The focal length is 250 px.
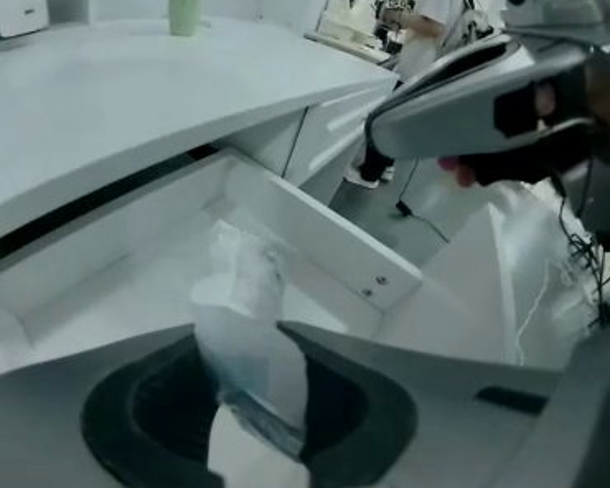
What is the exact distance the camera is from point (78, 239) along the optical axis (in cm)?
17.0

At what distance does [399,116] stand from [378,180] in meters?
1.757

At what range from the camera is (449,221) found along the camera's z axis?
1860 mm

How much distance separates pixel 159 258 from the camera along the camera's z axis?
10.57 inches

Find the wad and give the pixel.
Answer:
[248, 309]

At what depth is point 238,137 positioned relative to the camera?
0.327 metres

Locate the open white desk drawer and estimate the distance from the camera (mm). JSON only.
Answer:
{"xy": [114, 269], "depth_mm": 233}

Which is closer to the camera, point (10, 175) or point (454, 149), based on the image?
point (10, 175)

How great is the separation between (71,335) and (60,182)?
0.210 metres

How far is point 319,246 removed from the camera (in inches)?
13.21

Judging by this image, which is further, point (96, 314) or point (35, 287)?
point (96, 314)

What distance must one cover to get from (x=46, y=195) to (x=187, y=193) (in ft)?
0.752

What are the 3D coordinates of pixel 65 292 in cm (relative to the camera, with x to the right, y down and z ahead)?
(-24.8, 6.6, 19.0)

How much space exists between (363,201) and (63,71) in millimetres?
1624

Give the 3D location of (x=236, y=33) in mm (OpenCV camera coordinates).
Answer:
(-123, -444, 395)

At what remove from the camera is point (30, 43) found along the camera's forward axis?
127 millimetres

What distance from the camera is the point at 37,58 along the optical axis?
0.112 metres

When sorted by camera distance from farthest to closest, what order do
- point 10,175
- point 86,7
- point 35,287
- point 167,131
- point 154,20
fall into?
1. point 154,20
2. point 86,7
3. point 35,287
4. point 167,131
5. point 10,175

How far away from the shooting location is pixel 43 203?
2.49 inches
